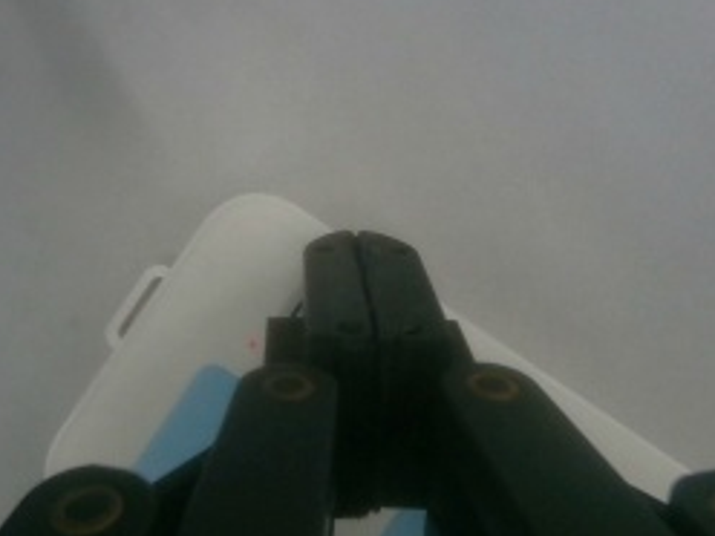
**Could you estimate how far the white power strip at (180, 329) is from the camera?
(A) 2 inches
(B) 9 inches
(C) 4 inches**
C

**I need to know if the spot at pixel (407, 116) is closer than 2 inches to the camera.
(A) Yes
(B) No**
B

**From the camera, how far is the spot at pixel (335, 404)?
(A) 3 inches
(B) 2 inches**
A

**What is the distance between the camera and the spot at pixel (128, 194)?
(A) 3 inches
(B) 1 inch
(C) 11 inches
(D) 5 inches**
D

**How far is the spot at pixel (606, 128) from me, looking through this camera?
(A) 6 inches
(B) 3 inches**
A

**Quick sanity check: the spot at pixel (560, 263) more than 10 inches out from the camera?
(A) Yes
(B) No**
B

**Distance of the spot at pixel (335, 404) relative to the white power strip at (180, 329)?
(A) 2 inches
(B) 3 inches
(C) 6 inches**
A

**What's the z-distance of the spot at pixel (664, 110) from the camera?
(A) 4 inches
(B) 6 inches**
B

